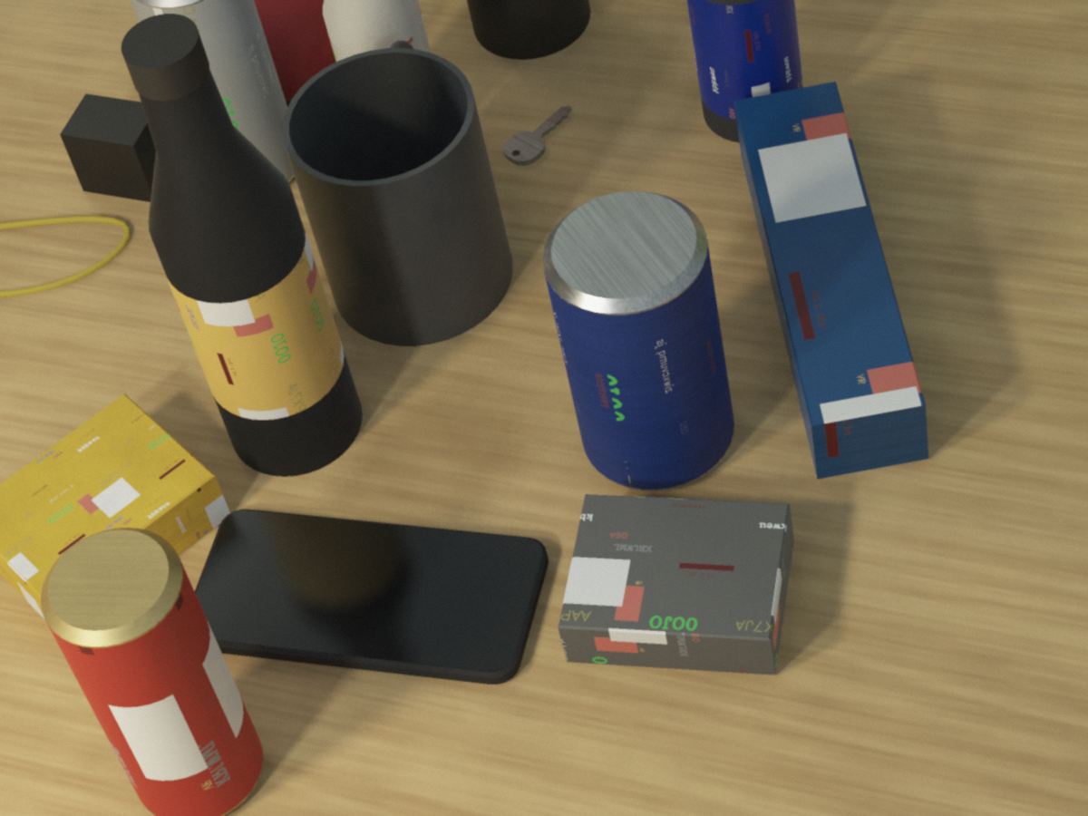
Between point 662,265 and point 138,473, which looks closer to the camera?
point 662,265

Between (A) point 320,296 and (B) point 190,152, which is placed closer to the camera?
(B) point 190,152

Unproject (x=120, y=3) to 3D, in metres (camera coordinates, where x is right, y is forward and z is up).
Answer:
(-0.223, 1.342, 0.213)

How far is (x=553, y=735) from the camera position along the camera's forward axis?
3.322 ft

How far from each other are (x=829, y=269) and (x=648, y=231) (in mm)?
119

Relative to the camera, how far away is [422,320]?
44.99 inches

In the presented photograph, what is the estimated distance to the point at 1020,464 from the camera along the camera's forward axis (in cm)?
106.3

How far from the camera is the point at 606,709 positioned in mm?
1017

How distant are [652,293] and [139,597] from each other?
9.09 inches

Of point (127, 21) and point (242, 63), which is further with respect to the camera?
point (127, 21)

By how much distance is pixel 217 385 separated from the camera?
108.3cm

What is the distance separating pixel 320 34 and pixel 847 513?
1.208 feet

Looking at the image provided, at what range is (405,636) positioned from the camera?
1044 mm

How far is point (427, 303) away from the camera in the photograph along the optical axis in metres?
1.14

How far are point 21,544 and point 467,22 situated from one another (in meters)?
0.38

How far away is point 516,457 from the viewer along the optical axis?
1.11 meters

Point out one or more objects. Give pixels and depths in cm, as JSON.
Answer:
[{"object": "phone", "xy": [372, 595], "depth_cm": 106.0}, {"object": "bottle", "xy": [239, 265], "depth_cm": 101.6}]

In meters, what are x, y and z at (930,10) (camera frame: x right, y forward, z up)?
(0.189, 1.245, 0.194)
